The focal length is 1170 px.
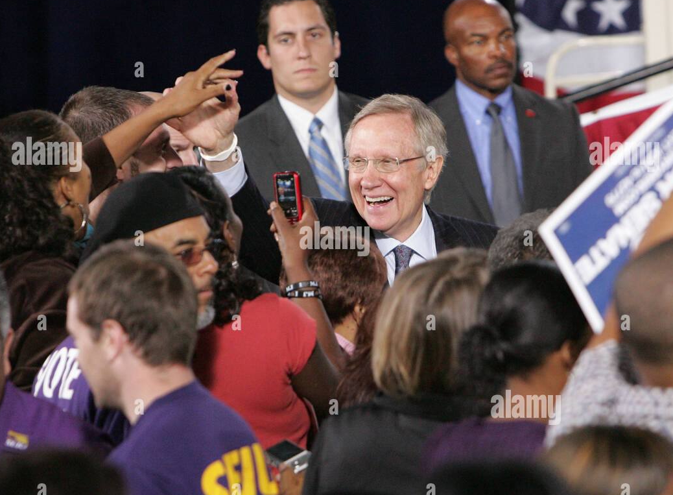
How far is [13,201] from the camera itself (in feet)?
9.59

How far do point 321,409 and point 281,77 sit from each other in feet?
6.71

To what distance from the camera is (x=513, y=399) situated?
214cm

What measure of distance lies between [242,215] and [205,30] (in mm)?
2898

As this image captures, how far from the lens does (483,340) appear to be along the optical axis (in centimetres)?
210

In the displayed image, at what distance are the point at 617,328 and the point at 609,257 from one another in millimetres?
242

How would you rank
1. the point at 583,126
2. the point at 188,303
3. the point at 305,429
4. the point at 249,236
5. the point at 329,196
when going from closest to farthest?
1. the point at 188,303
2. the point at 305,429
3. the point at 249,236
4. the point at 329,196
5. the point at 583,126

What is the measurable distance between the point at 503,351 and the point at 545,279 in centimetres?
17

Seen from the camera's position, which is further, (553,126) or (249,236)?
(553,126)

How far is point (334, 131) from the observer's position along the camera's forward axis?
469 cm

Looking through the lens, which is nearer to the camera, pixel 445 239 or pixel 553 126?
pixel 445 239

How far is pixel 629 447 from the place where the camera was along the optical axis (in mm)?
1696

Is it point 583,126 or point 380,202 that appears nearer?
point 380,202

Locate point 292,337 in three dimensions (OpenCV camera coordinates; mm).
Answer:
(-102, 209, 2721)

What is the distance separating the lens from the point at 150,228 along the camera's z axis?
268 cm

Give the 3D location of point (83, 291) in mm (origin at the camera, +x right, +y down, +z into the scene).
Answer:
(-455, 79, 2109)

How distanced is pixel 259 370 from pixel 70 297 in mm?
639

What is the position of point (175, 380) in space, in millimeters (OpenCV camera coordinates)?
(-288, 238, 2091)

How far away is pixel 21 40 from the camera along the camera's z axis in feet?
19.6

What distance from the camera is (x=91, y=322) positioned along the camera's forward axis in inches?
82.5

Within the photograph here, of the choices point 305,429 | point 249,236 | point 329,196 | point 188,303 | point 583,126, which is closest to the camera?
point 188,303

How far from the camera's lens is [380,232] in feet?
12.5

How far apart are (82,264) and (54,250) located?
67 cm
